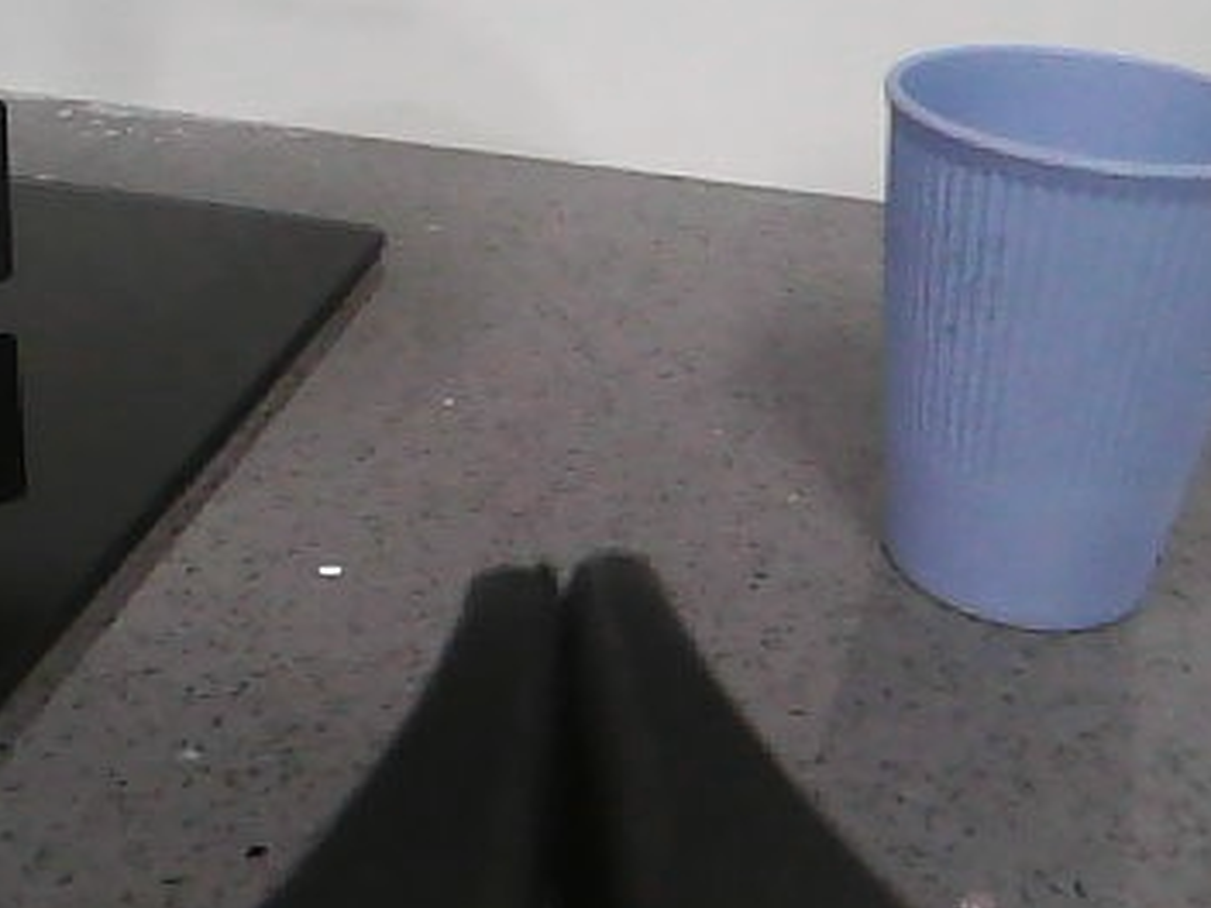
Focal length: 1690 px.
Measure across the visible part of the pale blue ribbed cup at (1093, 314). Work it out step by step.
True size ≈ 12.2 cm
Edge pixels: (1085, 629), (1100, 54)
Size in the image = sqrt((1100 - 1085)^2 + (629 - 54)^2) = 575 px
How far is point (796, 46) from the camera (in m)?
0.579
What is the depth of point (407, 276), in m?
0.502
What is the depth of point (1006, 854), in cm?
28.9
